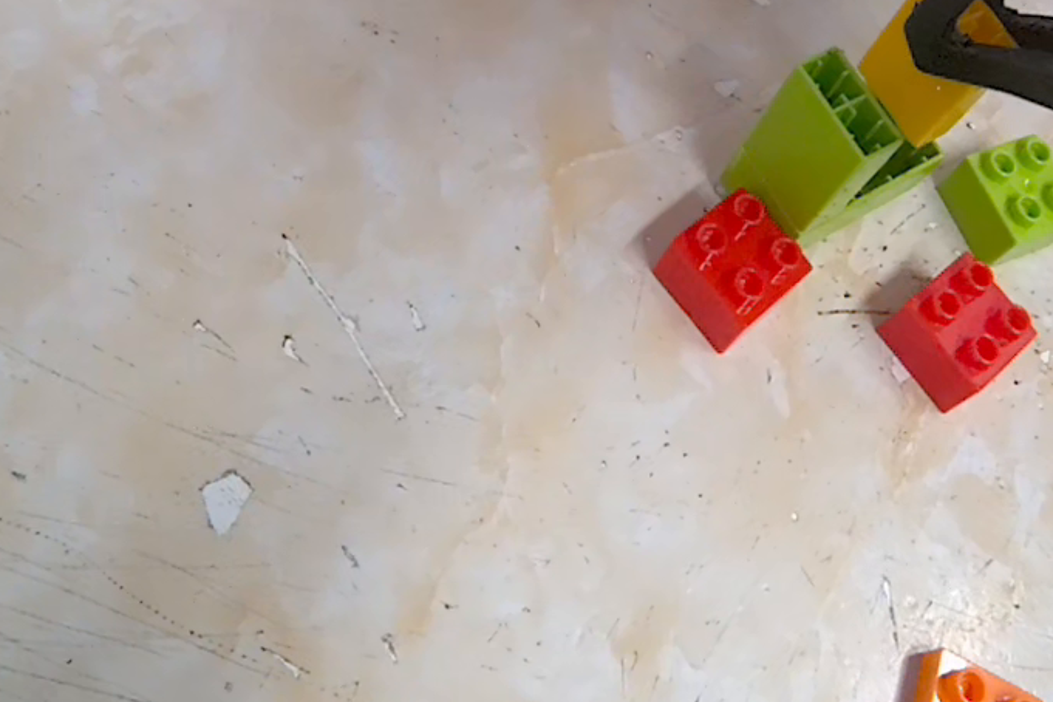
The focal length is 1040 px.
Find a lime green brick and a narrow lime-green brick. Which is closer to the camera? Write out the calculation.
Lime green brick: at (821, 143), depth ≈ 29.4 cm
Narrow lime-green brick: at (1007, 194), depth ≈ 33.3 cm
Comparison: 29.4 < 33.3
Closer: lime green brick
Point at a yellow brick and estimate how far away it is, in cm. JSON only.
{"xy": [923, 104], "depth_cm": 31.2}
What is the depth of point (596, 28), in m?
0.34
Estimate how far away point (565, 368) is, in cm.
29.0
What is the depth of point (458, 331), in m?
0.29
